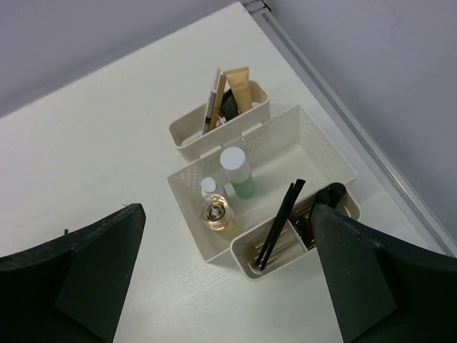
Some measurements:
Is the gripper currently to the right of the white tray at column 327, row 143, so that it must move left?
1: Yes
2: No
2
Is the gripper currently to the right of the white stick at column 211, row 100, so that it must move left?
1: Yes
2: No
1
Is the gripper currently to the right of the small white-capped bottle at column 209, row 187, so that it must move left?
1: No
2: Yes
2
Is the gripper currently to the right of the green-based bottle at column 240, row 171, so that it must move left?
1: No
2: Yes
1
Is the gripper currently to the right of the round amber bottle at column 216, row 213, so that it must move left?
1: No
2: Yes
2
Is the gripper currently to the right of the tan tube at column 240, row 88, so that it must move left?
1: Yes
2: No
2
